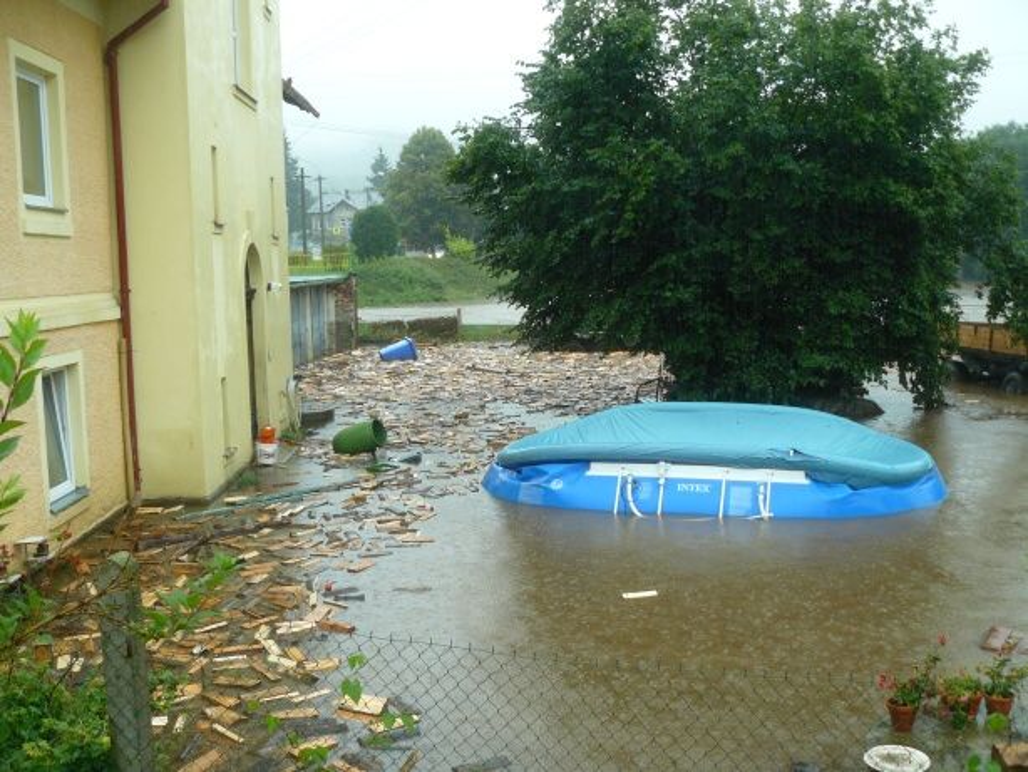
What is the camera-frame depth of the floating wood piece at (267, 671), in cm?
803.5
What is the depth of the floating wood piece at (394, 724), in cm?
693.4
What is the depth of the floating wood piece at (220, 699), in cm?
748.0
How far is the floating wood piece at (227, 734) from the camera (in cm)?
682.6
